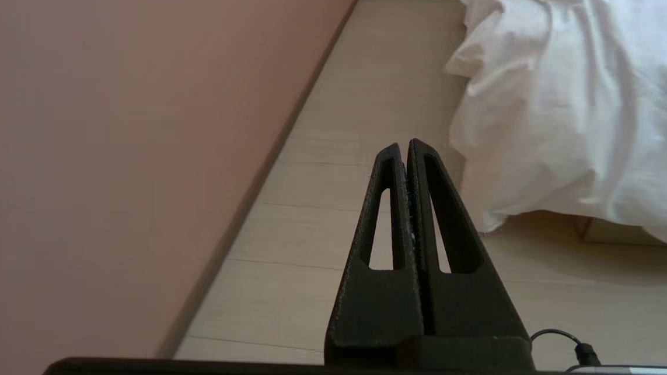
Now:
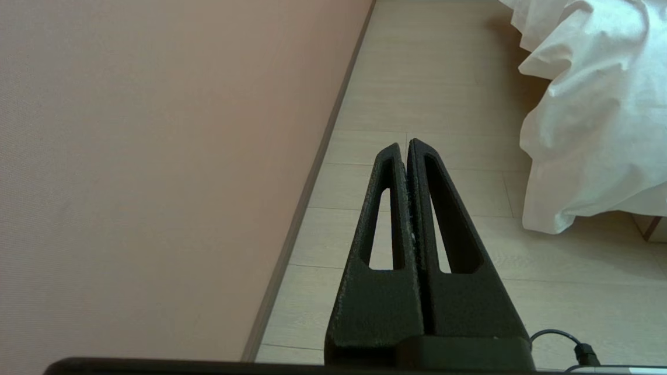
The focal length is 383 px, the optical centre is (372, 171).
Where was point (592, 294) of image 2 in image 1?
[518, 292]
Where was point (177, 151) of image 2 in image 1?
[65, 146]
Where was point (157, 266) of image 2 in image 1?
[37, 256]
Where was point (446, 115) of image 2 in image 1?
[406, 114]
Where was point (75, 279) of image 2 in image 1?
out of view
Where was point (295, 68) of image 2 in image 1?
[236, 67]
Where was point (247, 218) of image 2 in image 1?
[168, 212]
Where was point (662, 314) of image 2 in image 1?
[583, 312]
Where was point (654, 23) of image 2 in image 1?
[556, 23]
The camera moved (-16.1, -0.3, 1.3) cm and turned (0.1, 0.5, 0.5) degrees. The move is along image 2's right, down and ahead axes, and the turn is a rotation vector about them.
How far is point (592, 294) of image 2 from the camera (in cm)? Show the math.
In image 1: (518, 292)
Lens distortion: small
Corrected for the turn = (518, 292) rotated by (-0.1, -0.5, -0.5) degrees = (515, 291)
Shift in x = 515 - 592 = -77 px
Pixels from centre = 515 - 372 = 143 px
Depth = (focal length · move right - pixels from centre · move ahead) / shift = (383 · (-16.1) - 143 · 1.3) / (-77) = (-6166.3 - 185.9) / (-77) = -6352.2 / (-77) = 82.5 cm
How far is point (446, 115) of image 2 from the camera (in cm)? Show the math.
In image 1: (406, 114)
Lens distortion: small
Corrected for the turn = (406, 114) rotated by (-0.1, -0.5, -0.5) degrees = (402, 114)
Shift in x = 402 - 446 = -44 px
Pixels from centre = 402 - 372 = 30 px
Depth = (focal length · move right - pixels from centre · move ahead) / shift = (383 · (-16.1) - 30 · 1.3) / (-44) = (-6166.3 - 39) / (-44) = -6205.3 / (-44) = 141.0 cm
